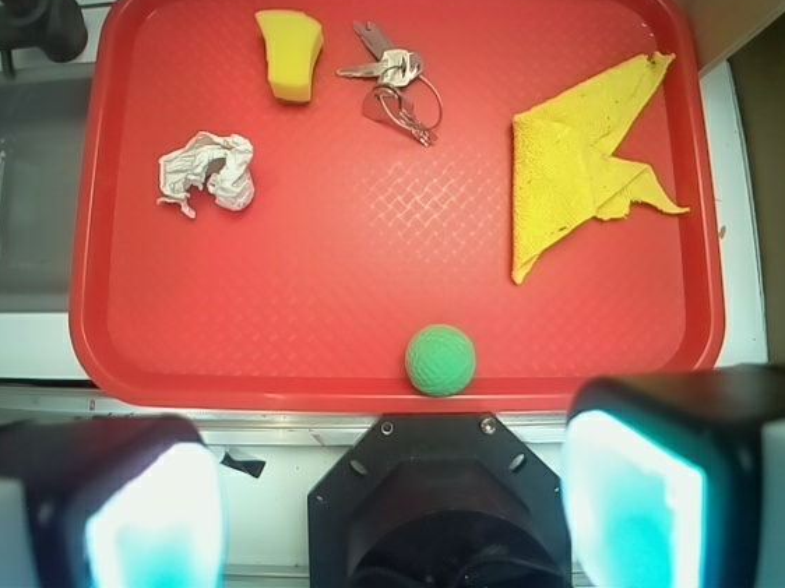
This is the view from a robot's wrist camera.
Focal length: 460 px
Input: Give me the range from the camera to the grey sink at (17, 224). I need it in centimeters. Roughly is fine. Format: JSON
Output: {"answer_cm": 30}
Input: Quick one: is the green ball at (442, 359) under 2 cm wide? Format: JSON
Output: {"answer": false}
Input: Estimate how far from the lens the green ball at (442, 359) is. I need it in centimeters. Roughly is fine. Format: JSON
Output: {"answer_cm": 26}
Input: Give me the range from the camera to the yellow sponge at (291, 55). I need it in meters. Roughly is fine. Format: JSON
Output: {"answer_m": 0.28}
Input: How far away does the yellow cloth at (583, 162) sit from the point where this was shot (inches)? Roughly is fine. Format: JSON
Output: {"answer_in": 11}
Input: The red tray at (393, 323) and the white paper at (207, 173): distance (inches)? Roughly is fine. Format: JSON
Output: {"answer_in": 6}
